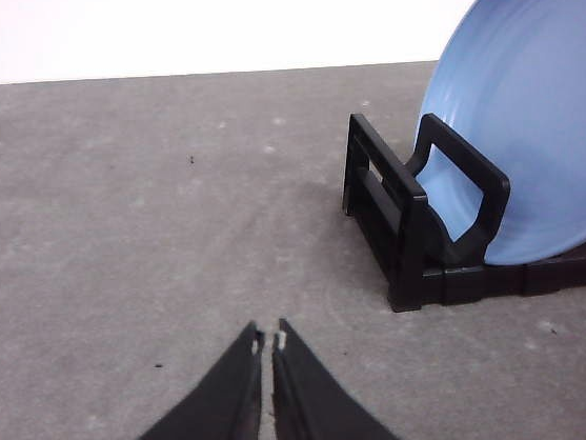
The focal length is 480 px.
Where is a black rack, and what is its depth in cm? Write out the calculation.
Pixel: (429, 268)
Opposite edges: (454, 132), (475, 300)
Size in pixels = sqrt((475 - 454)^2 + (300 - 132)^2) = 169 px
True size ≈ 10.6 cm
Distance = focal length * true size / size in pixels = 480 * 10.6 / 169 = 30.1 cm
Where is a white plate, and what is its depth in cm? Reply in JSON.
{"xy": [509, 84], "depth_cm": 32.8}
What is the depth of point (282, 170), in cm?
44.4
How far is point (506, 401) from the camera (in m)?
0.234
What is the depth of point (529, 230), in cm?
28.4
